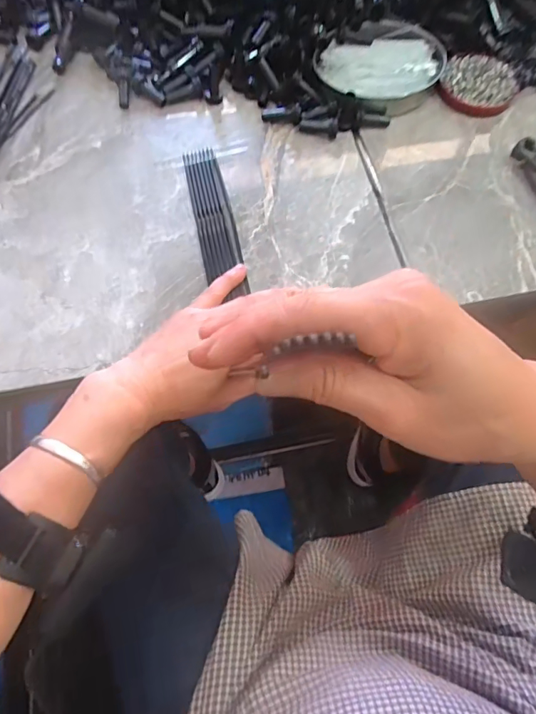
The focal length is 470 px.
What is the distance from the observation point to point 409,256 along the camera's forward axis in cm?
42.2

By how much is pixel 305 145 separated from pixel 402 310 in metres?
0.357

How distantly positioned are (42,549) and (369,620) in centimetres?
32.7

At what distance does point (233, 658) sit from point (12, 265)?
38.9 centimetres

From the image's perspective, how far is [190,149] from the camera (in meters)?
0.455

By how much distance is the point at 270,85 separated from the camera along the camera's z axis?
1.551ft

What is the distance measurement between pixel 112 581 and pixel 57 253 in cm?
31.1

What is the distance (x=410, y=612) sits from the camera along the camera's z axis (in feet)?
1.469

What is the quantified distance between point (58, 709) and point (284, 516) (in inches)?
21.03

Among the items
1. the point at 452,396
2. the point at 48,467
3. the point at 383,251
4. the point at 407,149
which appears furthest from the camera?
the point at 407,149

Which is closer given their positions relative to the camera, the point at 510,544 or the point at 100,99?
the point at 510,544

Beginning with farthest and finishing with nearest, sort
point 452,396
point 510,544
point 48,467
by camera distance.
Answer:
point 48,467 → point 510,544 → point 452,396

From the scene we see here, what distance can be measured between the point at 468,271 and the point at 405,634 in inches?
13.24

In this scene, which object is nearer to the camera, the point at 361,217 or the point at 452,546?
the point at 361,217

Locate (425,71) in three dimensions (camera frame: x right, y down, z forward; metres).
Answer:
(0.163, -0.296, 0.485)

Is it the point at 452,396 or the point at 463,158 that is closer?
the point at 452,396

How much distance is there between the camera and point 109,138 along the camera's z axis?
0.457 m

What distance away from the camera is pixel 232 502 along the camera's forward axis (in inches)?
41.11

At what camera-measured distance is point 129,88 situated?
1.540 feet

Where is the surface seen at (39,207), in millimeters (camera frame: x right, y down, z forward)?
(-206, -135, 423)

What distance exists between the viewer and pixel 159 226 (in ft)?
1.388

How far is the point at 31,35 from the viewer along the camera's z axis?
1.596 ft

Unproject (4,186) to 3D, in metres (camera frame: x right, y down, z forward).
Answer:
(-0.243, -0.157, 0.432)
